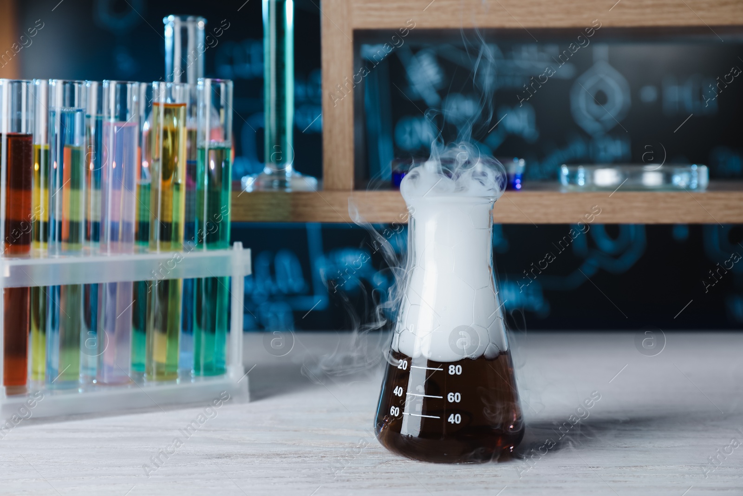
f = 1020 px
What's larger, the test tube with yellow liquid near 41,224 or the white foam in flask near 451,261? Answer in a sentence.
Comparing the real dimensions of the test tube with yellow liquid near 41,224 and the white foam in flask near 451,261, the bigger is the test tube with yellow liquid.
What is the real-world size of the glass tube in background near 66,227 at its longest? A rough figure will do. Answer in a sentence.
The longest visible dimension of the glass tube in background near 66,227 is 6 inches.
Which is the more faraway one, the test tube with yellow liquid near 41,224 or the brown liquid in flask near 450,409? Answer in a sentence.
Between the test tube with yellow liquid near 41,224 and the brown liquid in flask near 450,409, the one lying at greater depth is the test tube with yellow liquid.
